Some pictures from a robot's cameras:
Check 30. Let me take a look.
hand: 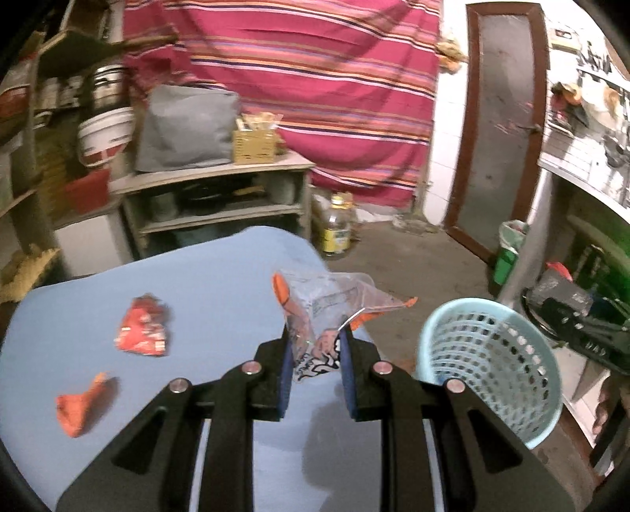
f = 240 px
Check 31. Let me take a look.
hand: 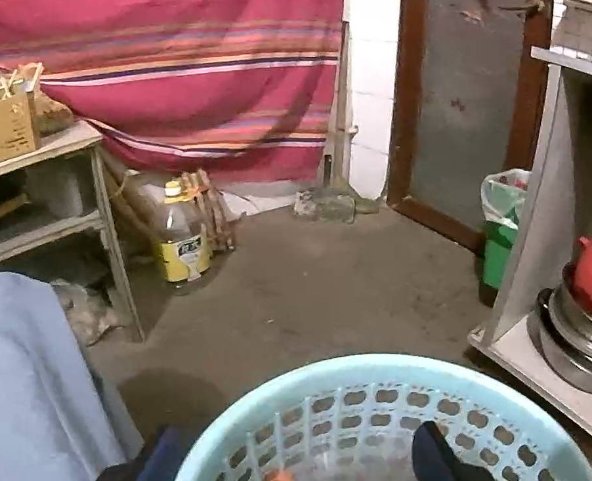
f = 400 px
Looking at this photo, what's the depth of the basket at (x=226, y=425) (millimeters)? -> ~202 mm
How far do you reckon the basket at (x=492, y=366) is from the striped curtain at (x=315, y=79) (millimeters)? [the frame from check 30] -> ~1351 mm
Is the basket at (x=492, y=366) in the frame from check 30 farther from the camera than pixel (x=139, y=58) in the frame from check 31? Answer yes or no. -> no
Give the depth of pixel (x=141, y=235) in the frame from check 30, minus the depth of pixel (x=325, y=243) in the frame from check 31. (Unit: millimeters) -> -692 mm
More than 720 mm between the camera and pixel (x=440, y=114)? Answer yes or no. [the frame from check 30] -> yes
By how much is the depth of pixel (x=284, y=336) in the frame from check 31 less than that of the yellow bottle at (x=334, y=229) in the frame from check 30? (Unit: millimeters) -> 207 mm
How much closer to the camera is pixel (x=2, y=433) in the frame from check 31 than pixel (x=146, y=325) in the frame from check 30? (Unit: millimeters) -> 39 mm
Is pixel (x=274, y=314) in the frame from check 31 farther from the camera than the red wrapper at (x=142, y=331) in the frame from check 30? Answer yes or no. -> yes
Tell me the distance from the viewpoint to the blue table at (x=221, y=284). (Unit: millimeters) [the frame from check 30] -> ~360 mm
